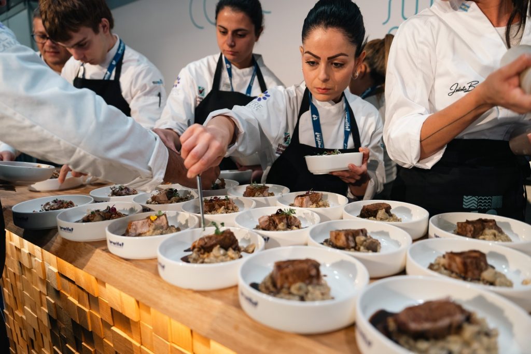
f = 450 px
1. What's the span of the white bowl seen at (297, 311) along its longest direction in cm? Just the number.
18
